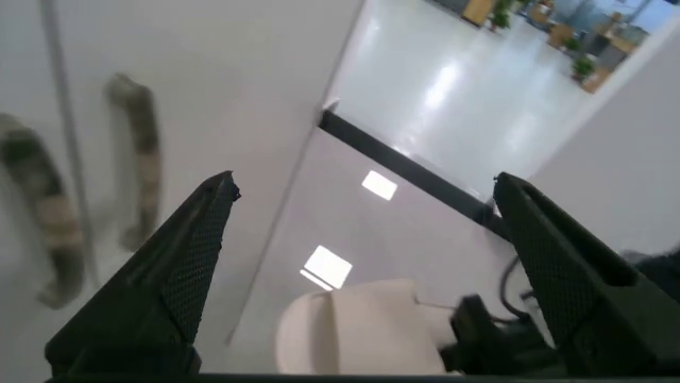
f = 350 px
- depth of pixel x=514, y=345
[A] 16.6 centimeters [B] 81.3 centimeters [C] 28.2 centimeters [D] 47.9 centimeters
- C
